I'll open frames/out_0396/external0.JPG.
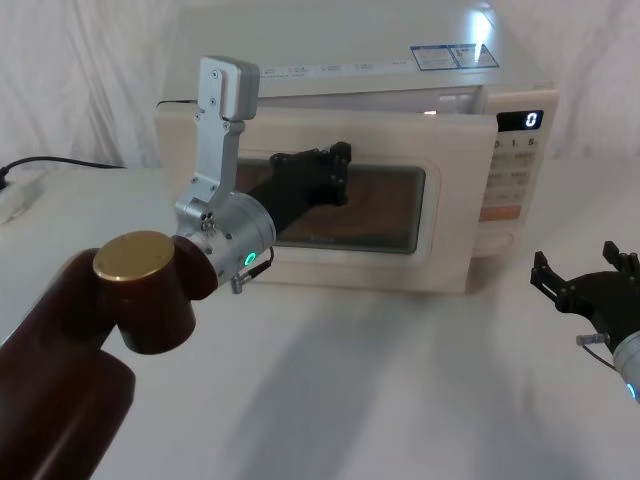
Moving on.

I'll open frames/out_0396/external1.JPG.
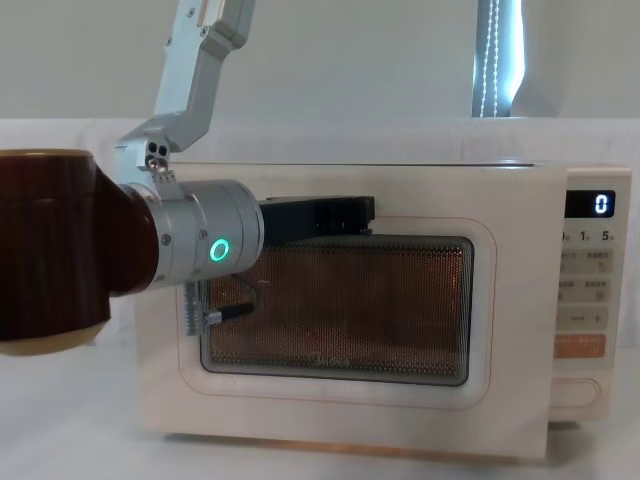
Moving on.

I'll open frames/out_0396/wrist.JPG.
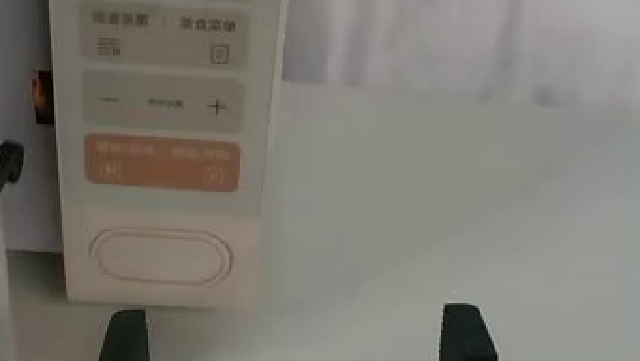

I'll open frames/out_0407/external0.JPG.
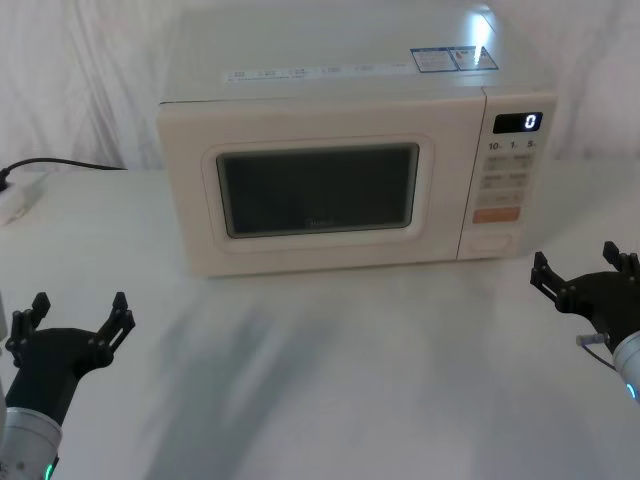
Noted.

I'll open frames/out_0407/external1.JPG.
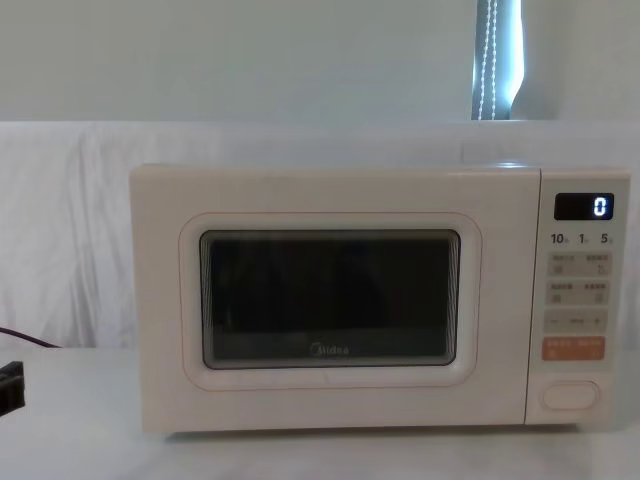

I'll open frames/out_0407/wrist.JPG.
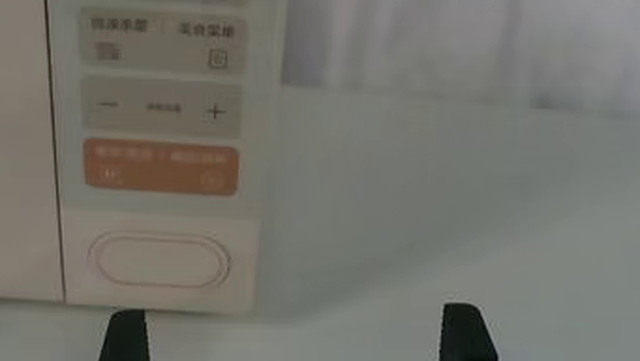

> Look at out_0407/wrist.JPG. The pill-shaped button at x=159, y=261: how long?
Roughly 64 mm at its longest.
